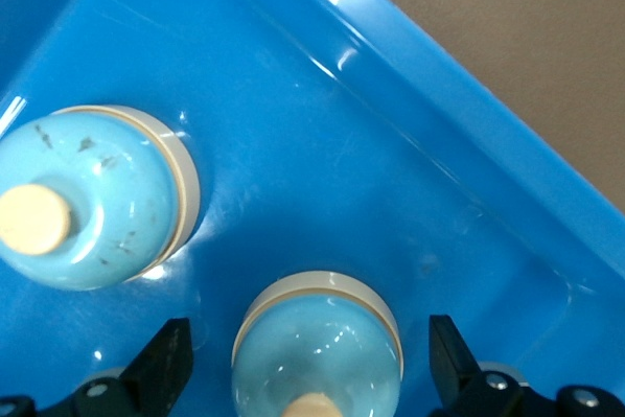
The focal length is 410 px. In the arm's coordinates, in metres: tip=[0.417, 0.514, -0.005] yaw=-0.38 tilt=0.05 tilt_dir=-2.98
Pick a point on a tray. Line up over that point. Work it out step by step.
Tray: pixel (353, 156)
Spot straight below the gripper: (310, 323)
Error right in the picture ≈ 0.018 m
Error up in the picture ≈ 0.068 m
Picture right, in the arm's axes = (cos(yaw), sin(yaw)) = (cos(-0.38), sin(-0.38)) = (0.929, -0.371)
Picture up, in the arm's axes = (-sin(yaw), cos(yaw)) = (0.371, 0.929)
Move = error right × picture right + error up × picture up = 0.018 × (0.929, -0.371) + 0.068 × (0.371, 0.929) = (0.042, 0.056) m
Target = tip + move = (0.417, 0.514) + (0.042, 0.056) = (0.459, 0.570) m
Distance to move = √(0.042² + 0.056²) = 0.070 m
Lined up before moving (within 0.02 m)? 0.070 ≥ 0.02, so no
